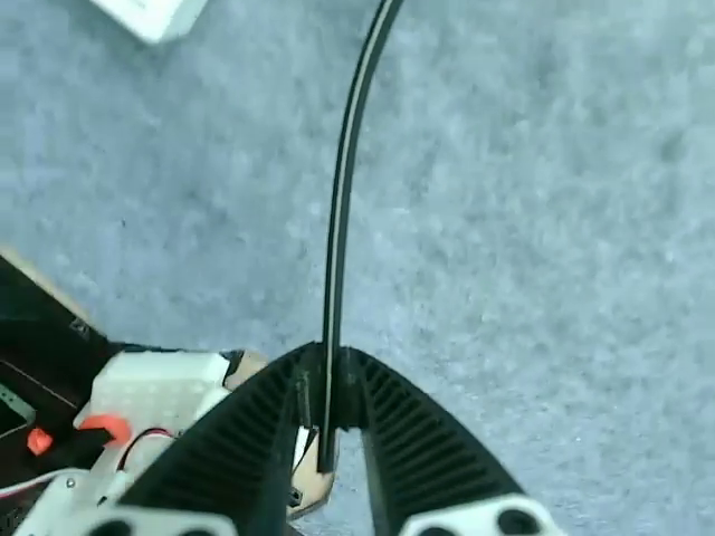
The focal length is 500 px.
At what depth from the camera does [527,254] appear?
179 mm

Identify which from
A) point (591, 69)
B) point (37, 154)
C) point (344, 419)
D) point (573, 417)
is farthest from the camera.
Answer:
point (573, 417)

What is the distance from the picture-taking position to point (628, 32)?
0.453ft

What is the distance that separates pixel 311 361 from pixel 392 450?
1.22 inches

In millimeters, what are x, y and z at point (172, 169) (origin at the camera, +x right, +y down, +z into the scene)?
(-68, -35, 176)

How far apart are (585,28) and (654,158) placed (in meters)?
0.046

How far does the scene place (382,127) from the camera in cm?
15.9

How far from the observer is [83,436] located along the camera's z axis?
0.750 feet

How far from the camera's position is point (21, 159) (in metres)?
0.180

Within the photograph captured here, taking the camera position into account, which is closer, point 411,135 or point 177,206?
point 411,135

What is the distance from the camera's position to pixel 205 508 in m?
0.078

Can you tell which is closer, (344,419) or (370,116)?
(344,419)

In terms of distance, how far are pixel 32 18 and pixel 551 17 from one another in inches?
6.04

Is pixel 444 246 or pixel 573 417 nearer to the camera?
pixel 444 246

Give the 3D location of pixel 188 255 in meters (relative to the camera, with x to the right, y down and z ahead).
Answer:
(-0.070, -0.005, 0.196)

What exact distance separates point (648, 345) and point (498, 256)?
0.238ft

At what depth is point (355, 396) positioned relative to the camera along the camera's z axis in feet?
0.380

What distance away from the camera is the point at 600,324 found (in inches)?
7.61

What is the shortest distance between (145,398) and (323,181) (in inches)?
5.04

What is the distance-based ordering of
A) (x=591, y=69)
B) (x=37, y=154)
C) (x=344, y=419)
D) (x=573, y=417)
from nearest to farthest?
(x=344, y=419) < (x=591, y=69) < (x=37, y=154) < (x=573, y=417)

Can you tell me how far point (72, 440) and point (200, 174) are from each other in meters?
0.144

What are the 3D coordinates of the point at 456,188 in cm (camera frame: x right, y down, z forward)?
(2.9, -2.7, 16.8)

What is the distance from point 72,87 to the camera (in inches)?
6.45
